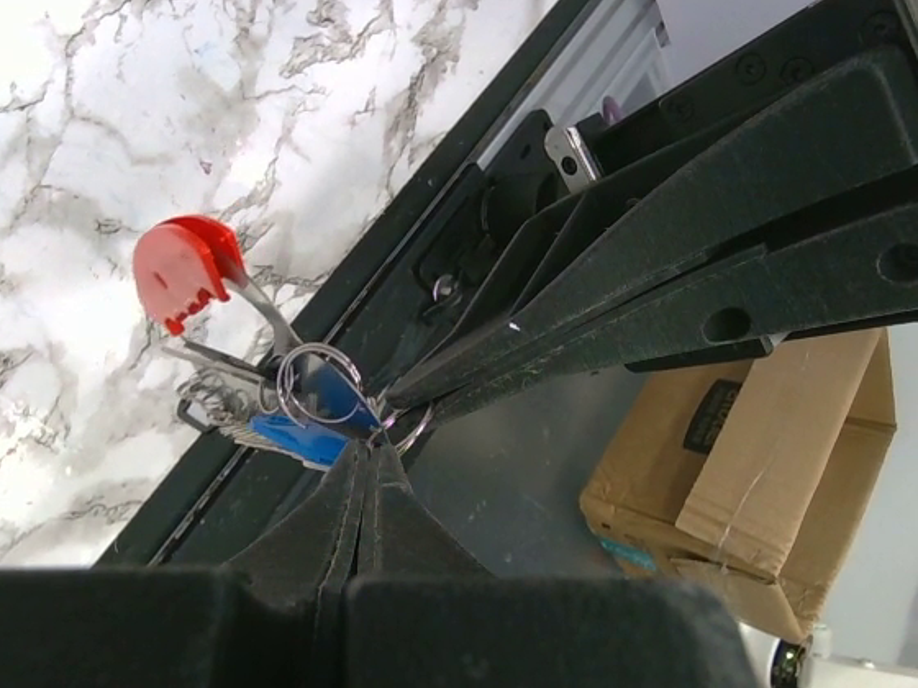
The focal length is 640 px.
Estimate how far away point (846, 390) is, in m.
0.57
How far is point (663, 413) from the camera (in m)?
0.66
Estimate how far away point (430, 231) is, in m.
0.50
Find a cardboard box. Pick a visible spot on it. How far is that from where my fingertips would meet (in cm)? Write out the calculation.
Where the fingertips would meet: at (370, 452), depth ≈ 14.9 cm
Cardboard box: at (733, 479), depth ≈ 56.0 cm
Forward = object depth - fingertip depth = 56.0 - 14.9 = 41.1 cm
Right of the fingertips ≈ 30.1 cm
Down from the fingertips ≈ 7.6 cm
Total distance = √(forward² + right² + down²) = √(41.1² + 30.1² + 7.6²) = 51.5 cm
